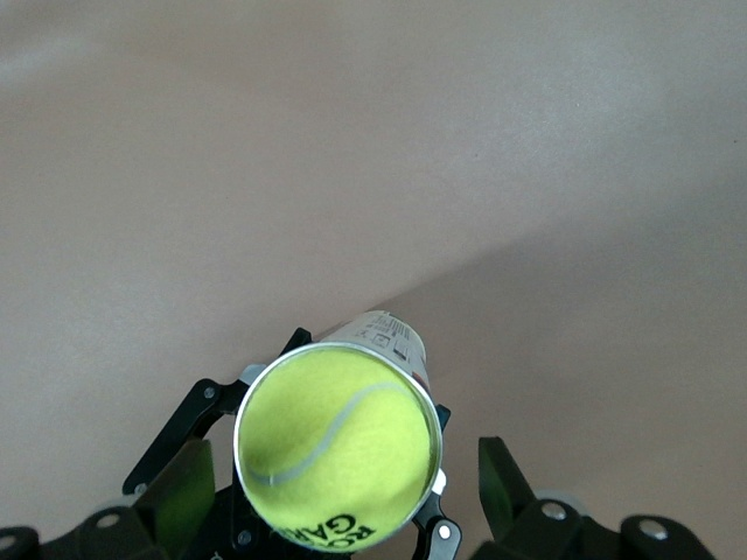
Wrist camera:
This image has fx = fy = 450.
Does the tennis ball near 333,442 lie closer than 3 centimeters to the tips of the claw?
yes
